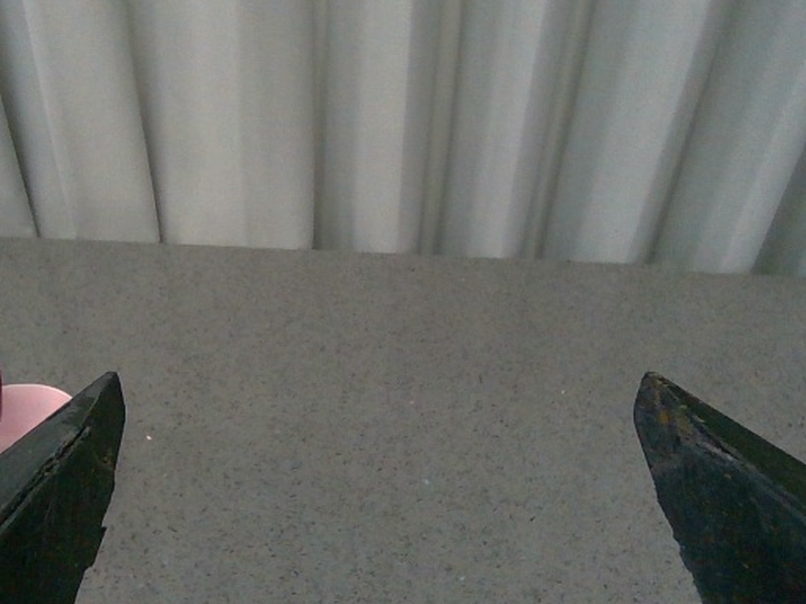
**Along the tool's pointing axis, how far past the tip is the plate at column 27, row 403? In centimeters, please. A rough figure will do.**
roughly 25 centimeters

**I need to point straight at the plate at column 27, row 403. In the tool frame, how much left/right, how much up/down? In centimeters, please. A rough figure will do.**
left 22 centimeters, down 25 centimeters

